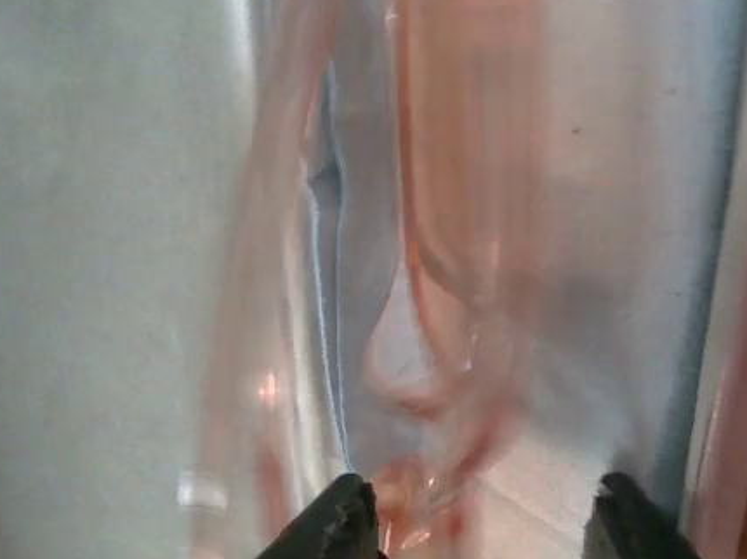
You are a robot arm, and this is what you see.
Hey, is the hand aimed at the light-blue cloth @ x=631, y=96 to within about 0.04 m? Yes or no? -> no
Hey, is the hand aimed at the open pink case @ x=732, y=287 to within about 0.021 m? Yes or no? -> no
Estimate the vertical offset, in the gripper's own frame, from the end-effector axis to the sunglasses @ x=440, y=202. Answer in m. -> up by 0.03 m
So how far away from us is the light-blue cloth @ x=631, y=96 in this picture, in m? -> 0.08 m
Forward distance along the tool axis, fingertips to the sunglasses @ x=440, y=202, in m? -> 0.03 m
